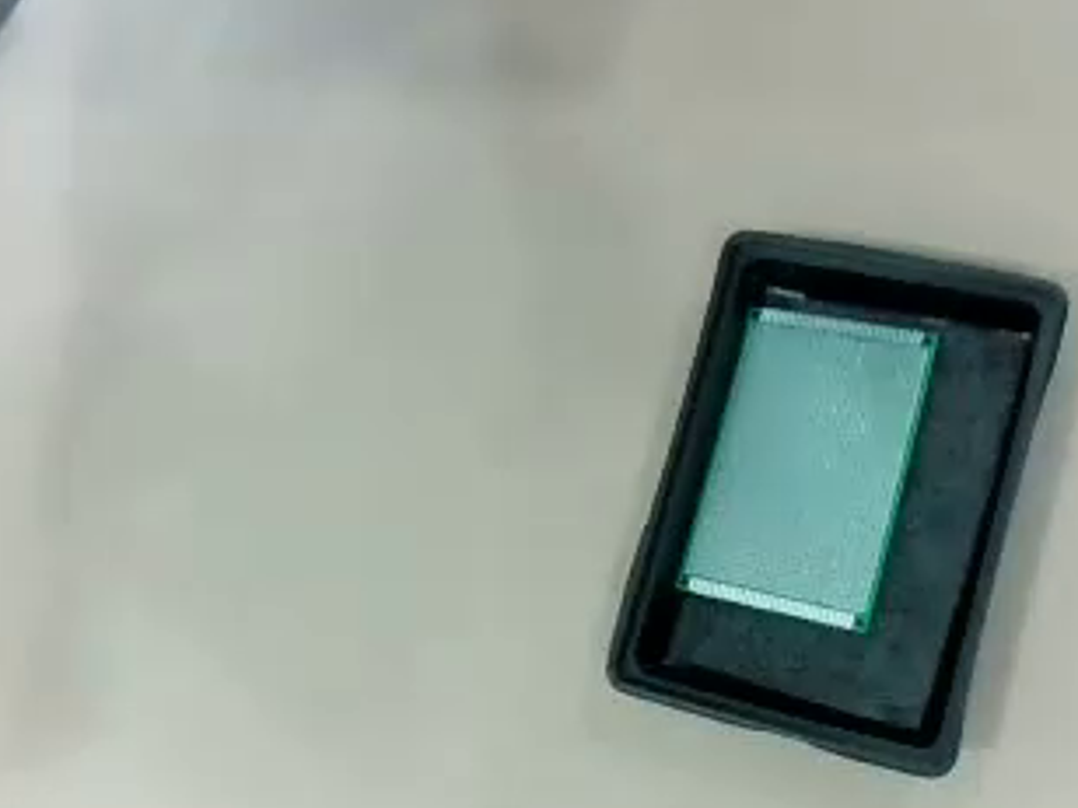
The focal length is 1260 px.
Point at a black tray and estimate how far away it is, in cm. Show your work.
Pixel: (880, 697)
Edge pixels: (777, 727), (896, 252)
Apparent size = √((896 - 777)² + (727 - 252)²) = 490 px
Actual size ≈ 18.7 cm
Distance = focal length × actual size / apparent size = 1260 × 18.7 / 490 = 48.1 cm
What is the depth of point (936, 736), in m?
0.445
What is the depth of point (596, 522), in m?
0.524
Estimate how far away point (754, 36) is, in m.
0.537
